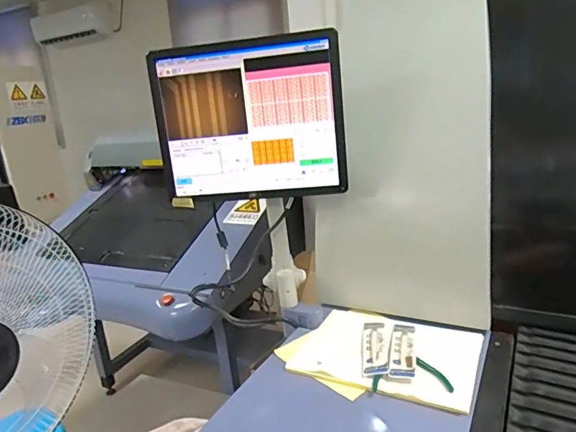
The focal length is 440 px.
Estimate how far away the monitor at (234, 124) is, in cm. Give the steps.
Opposite edges: (153, 111), (343, 111)
Physical size ≈ 37.4 cm
Size in the image = 343 - 153 = 190 px
Depth = focal length × physical size / size in the image = 440 × 37.4 / 190 = 86.6 cm
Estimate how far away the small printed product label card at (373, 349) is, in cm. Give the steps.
Opposite edges: (376, 322), (374, 376)
Physical size ≈ 10.2 cm
Size in the image = √((376 - 374)² + (376 - 322)²) = 54 px
Depth = focal length × physical size / size in the image = 440 × 10.2 / 54 = 83.1 cm
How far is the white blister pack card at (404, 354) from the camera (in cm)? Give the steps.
Opposite edges: (404, 324), (401, 378)
Physical size ≈ 10.0 cm
Size in the image = √((404 - 401)² + (378 - 324)²) = 54 px
Depth = focal length × physical size / size in the image = 440 × 10.0 / 54 = 81.5 cm
